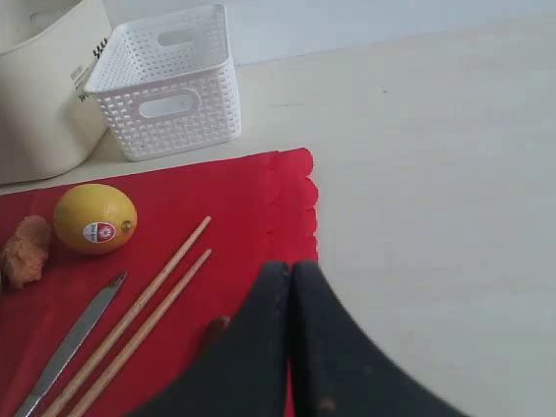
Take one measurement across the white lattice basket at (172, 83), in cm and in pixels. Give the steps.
Real span ~ 13.8 cm
Edges: (95, 99), (235, 70)
Span in the image = sqrt((235 - 95)**2 + (99 - 70)**2) = 143 px
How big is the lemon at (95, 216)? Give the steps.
Real span ~ 5.7 cm
Edges: (95, 183), (95, 254)
Span in the image = 254 - 183 = 71 px
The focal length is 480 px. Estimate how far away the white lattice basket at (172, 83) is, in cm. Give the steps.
Depth = focal length * real span / span in the image = 480 * 13.8 / 143 = 46.3 cm
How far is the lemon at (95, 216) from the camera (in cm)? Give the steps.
Depth = focal length * real span / span in the image = 480 * 5.7 / 71 = 38.5 cm
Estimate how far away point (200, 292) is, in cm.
35.2
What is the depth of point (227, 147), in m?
0.514
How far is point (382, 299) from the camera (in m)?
0.323
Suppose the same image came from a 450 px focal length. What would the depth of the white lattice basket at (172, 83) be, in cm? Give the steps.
Depth = focal length * real span / span in the image = 450 * 13.8 / 143 = 43.4 cm
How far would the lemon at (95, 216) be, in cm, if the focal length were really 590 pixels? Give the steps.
Depth = focal length * real span / span in the image = 590 * 5.7 / 71 = 47.4 cm
